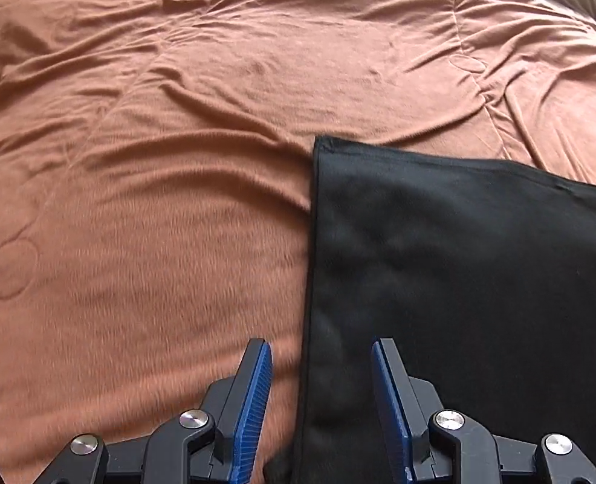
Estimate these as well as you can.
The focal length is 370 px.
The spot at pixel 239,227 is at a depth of 0.240 meters.
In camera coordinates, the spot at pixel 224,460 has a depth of 0.067 meters.
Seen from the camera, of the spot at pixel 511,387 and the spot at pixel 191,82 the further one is the spot at pixel 191,82.
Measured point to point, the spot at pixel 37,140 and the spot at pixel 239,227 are 0.245 meters apart.
